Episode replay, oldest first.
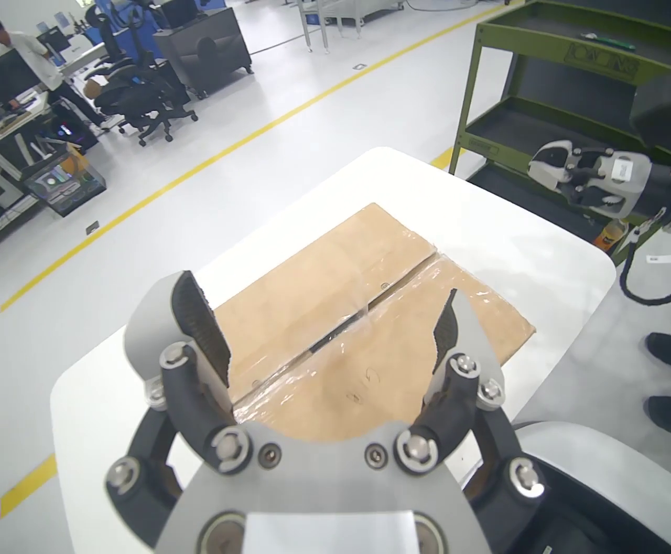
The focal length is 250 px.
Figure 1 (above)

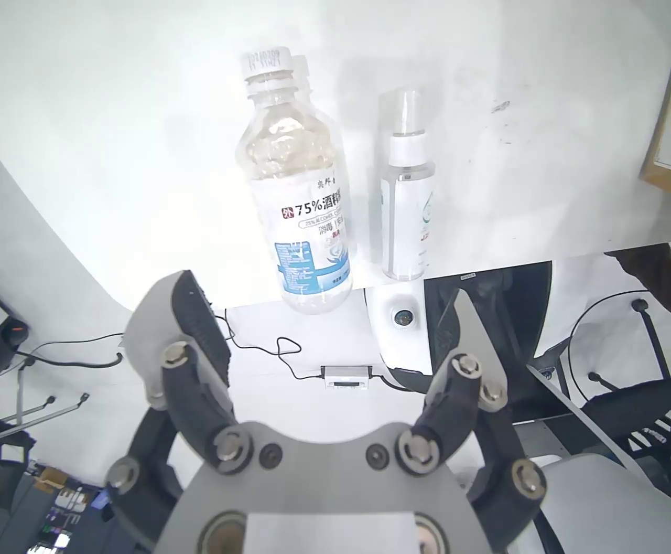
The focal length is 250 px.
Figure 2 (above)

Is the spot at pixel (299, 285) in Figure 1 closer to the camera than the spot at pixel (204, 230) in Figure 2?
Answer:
No
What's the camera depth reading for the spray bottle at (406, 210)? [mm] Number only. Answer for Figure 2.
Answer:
184
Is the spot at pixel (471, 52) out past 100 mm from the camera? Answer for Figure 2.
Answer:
Yes
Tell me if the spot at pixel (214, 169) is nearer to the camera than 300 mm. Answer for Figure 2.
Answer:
Yes
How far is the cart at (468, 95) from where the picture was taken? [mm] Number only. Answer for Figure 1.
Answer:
799
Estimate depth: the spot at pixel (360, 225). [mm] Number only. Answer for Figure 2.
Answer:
232
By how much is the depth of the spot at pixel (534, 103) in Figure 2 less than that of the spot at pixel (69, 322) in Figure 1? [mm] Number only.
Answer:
1266
